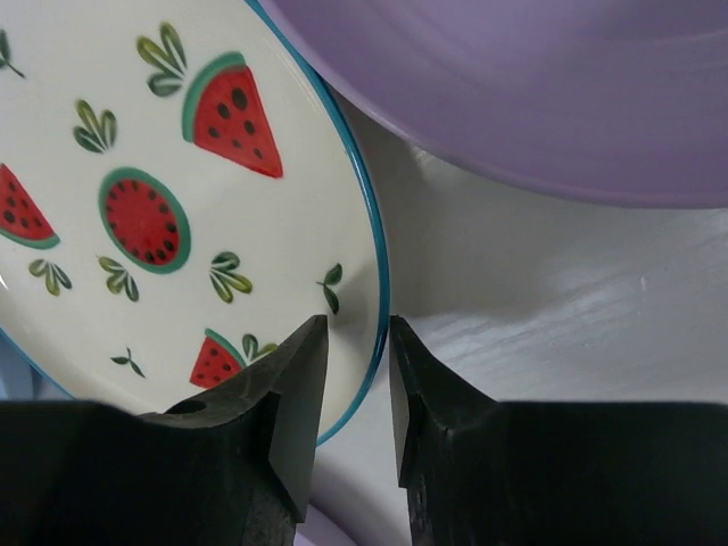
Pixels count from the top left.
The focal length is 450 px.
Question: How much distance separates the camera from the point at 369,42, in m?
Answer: Roughly 0.105m

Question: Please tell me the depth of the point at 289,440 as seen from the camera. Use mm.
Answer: Roughly 87mm

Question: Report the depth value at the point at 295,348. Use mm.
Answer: Roughly 109mm

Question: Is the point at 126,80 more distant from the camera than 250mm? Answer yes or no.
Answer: No

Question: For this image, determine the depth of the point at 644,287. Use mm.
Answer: Roughly 122mm

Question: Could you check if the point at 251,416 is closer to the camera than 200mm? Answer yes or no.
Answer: Yes

